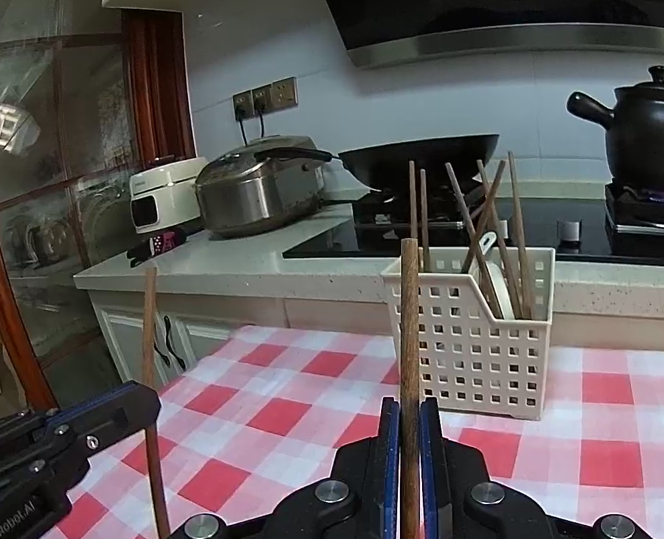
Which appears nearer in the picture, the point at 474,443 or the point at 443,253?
the point at 474,443

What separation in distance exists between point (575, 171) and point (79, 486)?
43.63 inches

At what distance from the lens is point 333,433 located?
0.389m

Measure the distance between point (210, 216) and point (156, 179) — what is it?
0.300 metres

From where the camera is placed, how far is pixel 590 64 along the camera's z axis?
749 mm

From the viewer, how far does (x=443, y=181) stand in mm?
690

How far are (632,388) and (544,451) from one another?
0.139 metres

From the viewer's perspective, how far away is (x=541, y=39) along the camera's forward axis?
2.379 feet

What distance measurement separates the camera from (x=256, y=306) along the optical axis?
0.691 metres

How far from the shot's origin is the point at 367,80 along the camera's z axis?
1.056 metres

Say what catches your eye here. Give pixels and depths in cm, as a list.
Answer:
- basket (474, 337): 33.9 cm

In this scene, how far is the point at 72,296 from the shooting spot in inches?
48.70

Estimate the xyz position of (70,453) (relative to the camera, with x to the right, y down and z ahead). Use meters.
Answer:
(-0.101, 0.063, 0.121)

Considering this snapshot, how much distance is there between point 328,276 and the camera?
1.865 ft

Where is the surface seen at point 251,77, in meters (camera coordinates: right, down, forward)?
(-0.284, -0.623, 1.240)

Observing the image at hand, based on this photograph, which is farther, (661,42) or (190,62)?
(190,62)

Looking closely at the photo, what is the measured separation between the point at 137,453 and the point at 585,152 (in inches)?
41.08

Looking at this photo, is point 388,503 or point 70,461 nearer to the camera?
point 388,503
